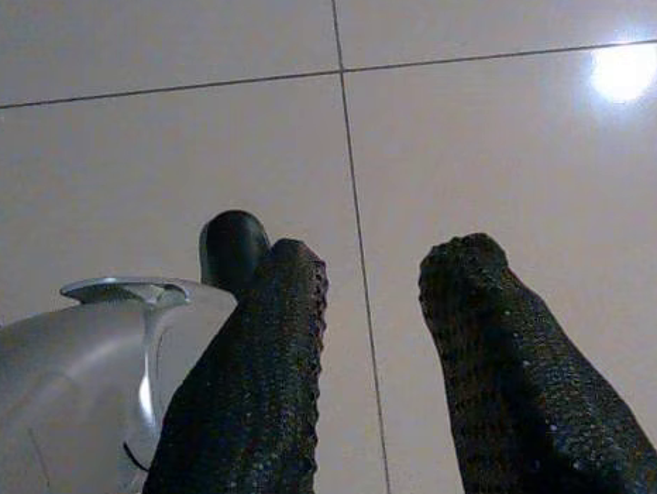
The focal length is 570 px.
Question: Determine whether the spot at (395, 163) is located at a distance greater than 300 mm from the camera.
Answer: yes

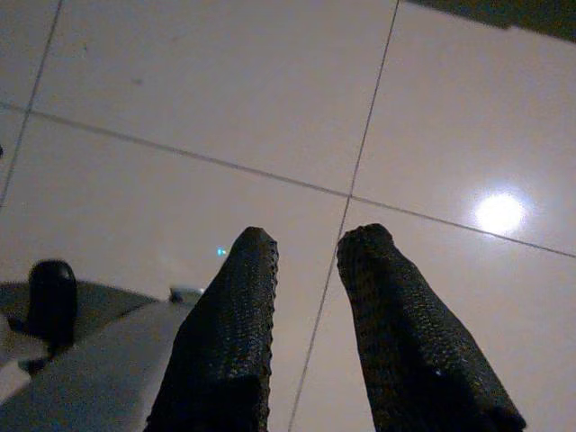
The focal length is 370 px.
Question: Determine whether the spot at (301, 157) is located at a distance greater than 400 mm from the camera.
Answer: yes

